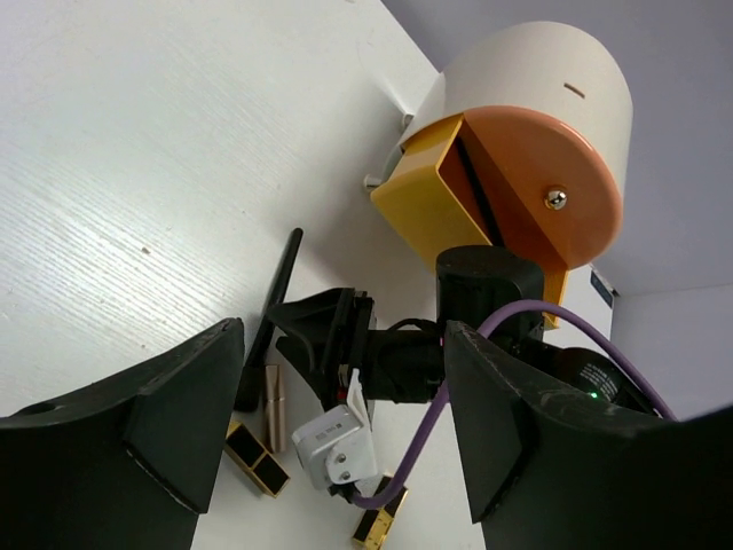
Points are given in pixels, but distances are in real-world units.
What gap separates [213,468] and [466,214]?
30.9cm

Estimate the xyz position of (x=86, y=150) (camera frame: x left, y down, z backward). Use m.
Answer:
(0.220, -0.104, -0.361)

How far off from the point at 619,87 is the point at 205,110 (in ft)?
1.36

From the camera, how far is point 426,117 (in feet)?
1.50

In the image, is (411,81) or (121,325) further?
(411,81)

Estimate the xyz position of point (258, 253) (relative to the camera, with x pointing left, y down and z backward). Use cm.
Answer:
(9.8, -2.5, -44.5)

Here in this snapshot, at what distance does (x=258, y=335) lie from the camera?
0.42 m

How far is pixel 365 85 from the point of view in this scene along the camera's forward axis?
1.905 ft

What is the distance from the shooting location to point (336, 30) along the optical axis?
561 millimetres

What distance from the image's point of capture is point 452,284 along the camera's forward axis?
0.997ft

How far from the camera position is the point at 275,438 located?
41.0cm

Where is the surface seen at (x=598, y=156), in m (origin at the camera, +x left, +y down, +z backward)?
(-0.205, -0.105, -0.380)

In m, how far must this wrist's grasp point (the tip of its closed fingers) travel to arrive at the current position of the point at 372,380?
0.21

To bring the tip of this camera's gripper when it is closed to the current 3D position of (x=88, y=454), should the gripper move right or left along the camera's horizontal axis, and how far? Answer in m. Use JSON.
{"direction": "left", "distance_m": 0.034}

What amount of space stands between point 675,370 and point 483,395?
0.98 m

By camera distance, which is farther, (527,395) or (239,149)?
(239,149)

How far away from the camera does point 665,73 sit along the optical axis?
608 millimetres

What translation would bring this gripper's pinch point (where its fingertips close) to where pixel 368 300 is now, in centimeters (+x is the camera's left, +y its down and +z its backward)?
(-1.4, 0.1, -22.8)

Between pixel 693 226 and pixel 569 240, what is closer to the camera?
pixel 569 240

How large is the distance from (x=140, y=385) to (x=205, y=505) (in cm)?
4.6

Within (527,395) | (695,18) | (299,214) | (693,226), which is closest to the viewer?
(527,395)

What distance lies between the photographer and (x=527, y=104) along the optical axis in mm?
379

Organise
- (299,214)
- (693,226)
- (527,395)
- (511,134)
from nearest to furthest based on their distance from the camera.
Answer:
(527,395)
(511,134)
(299,214)
(693,226)

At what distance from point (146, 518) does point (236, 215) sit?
0.38m

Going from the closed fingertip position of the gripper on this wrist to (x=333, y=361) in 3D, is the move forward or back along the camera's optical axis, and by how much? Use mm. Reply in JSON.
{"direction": "forward", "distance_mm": 186}

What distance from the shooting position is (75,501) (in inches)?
2.52

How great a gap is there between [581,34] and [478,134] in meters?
0.17
